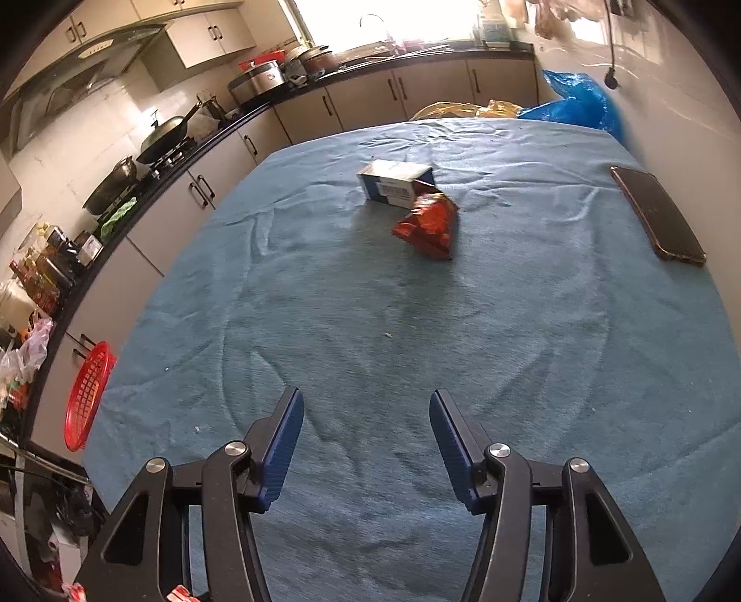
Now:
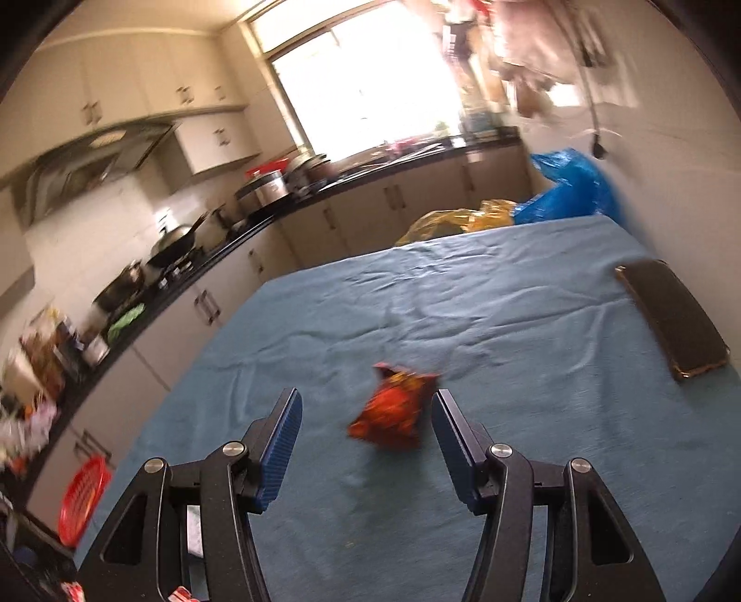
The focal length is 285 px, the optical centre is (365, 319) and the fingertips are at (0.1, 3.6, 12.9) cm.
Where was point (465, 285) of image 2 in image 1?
[474, 152]
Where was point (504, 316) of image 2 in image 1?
[510, 175]
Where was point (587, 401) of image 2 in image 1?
[581, 242]
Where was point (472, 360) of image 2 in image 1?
[483, 199]
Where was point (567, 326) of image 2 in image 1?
[564, 192]
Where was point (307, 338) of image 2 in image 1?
[325, 186]
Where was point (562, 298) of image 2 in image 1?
[560, 174]
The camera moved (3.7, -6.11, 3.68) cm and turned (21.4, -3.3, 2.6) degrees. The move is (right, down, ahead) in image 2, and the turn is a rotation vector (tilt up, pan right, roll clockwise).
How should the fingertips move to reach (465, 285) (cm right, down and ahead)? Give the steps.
Same point in image 1: (474, 152)
Lens distortion: too large to triangulate
Depth ≈ 32.3 cm
Right of the camera ≈ 11.9 cm
Down from the camera ≈ -4.1 cm
Offset = (right, down, depth) - fingertips = (11.9, -4.1, 32.3) - (0.1, 3.6, 12.9) = (11.8, -7.7, 19.4) cm
Between the fingers? no
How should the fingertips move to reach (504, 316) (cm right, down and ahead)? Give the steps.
Same point in image 1: (510, 175)
Lens distortion: too large to triangulate
Depth ≈ 25.4 cm
Right of the camera ≈ 13.5 cm
Down from the camera ≈ -0.3 cm
Offset = (right, down, depth) - fingertips = (13.5, -0.3, 25.4) - (0.1, 3.6, 12.9) = (13.4, -3.9, 12.5) cm
Between the fingers? no
